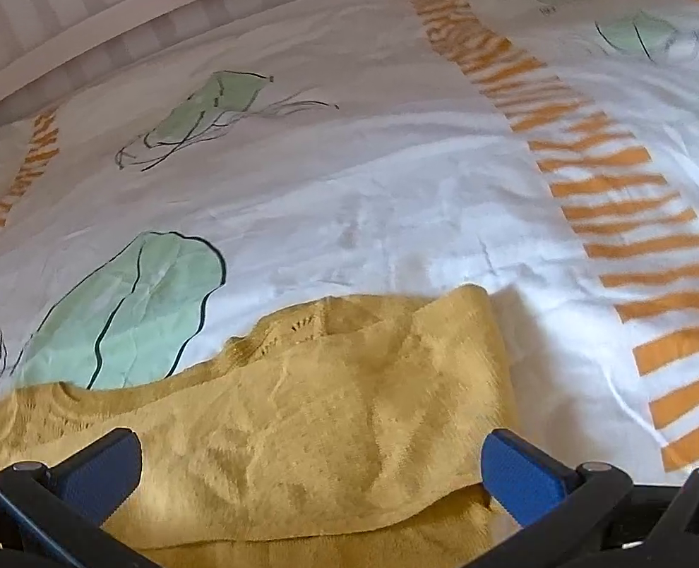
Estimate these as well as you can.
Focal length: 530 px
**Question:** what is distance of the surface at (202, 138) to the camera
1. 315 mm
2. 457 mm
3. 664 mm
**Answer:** 3. 664 mm

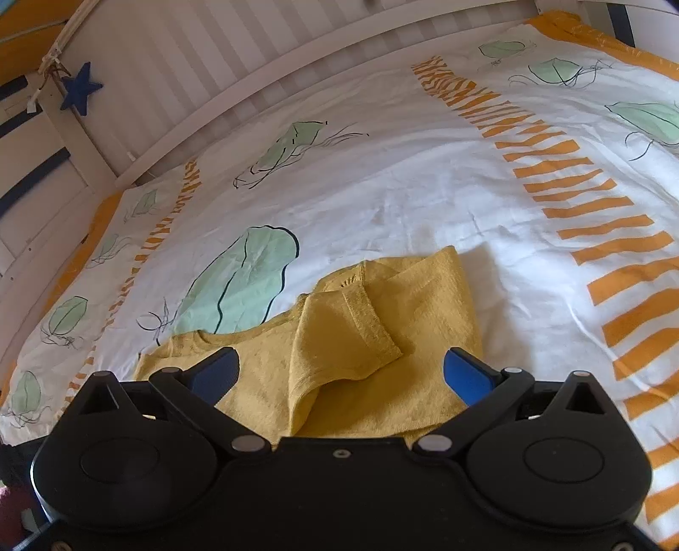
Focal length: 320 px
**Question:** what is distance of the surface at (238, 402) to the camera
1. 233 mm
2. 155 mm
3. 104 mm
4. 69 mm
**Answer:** 1. 233 mm

